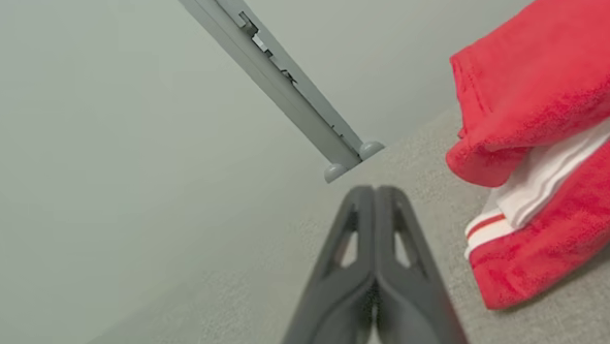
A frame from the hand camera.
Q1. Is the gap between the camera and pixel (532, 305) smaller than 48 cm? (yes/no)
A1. Yes.

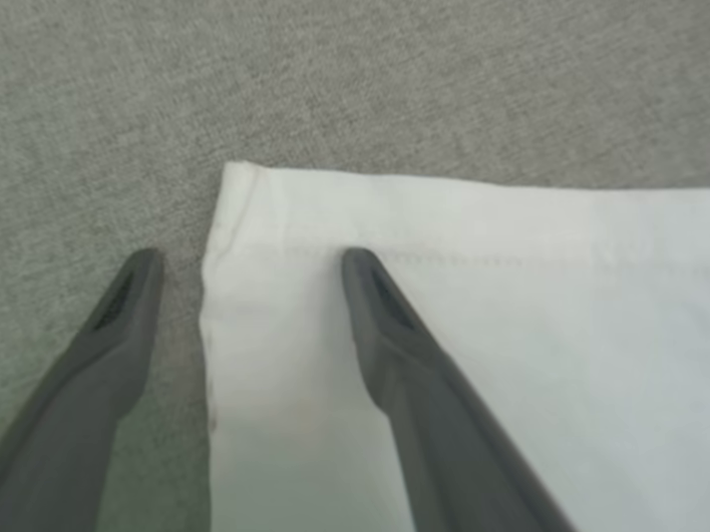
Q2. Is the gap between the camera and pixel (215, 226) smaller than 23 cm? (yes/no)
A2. Yes.

